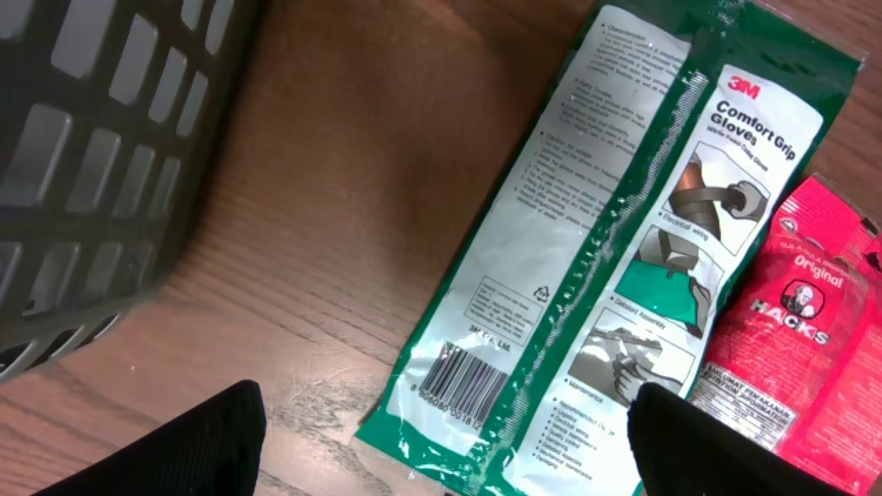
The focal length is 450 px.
Operator: Hey, if I nudge the gripper 7.5 centimeters forward, are the fingertips going to end up short of the green glove package?
Robot: yes
Operator: Avoiding the green glove package: gripper up or down in frame?
Robot: down
Operator: If the gripper wants to line up with the green glove package, which way should it move laterally?
Robot: right
Operator: Which way do you shift the gripper sideways to widen the gap between it and the red snack bag at column 788, row 386?
Robot: left
Operator: In the image, should the red snack bag at column 788, row 386 move up or down to reach the green glove package?
Robot: up
